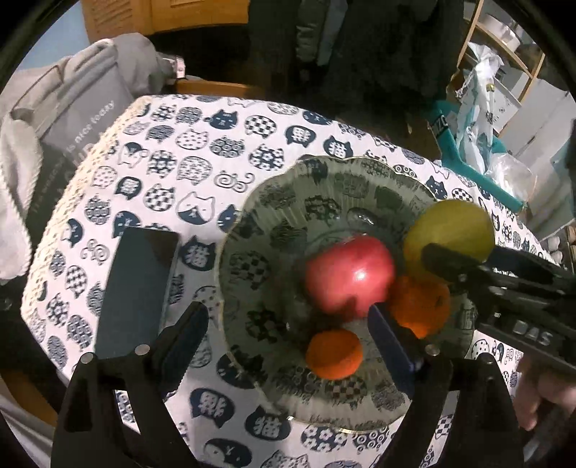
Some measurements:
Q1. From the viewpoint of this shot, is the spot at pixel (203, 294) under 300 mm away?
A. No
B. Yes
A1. B. Yes

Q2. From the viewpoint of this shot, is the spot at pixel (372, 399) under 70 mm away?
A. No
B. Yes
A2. A. No

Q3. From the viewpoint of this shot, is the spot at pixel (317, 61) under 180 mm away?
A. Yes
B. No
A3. B. No

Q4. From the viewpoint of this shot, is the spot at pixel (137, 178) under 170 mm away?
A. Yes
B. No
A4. B. No

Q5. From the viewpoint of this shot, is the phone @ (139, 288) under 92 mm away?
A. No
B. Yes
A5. A. No

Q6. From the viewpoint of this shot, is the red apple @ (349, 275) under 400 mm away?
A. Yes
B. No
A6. A. Yes

